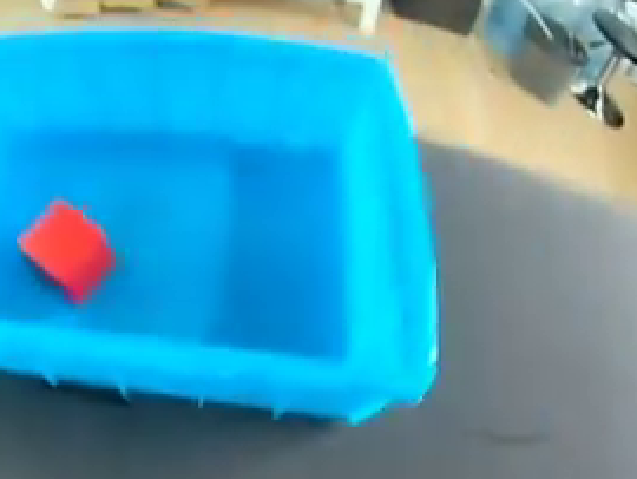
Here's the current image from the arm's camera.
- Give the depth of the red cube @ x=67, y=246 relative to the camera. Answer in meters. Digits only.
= 0.196
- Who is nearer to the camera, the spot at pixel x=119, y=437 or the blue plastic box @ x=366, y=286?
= spot at pixel x=119, y=437
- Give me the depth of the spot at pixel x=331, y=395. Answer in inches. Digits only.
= 7.1
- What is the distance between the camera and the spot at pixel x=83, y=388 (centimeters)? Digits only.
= 19.6
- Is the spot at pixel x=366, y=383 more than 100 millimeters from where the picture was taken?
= Yes
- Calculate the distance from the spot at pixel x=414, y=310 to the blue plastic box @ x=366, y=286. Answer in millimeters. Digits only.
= 53
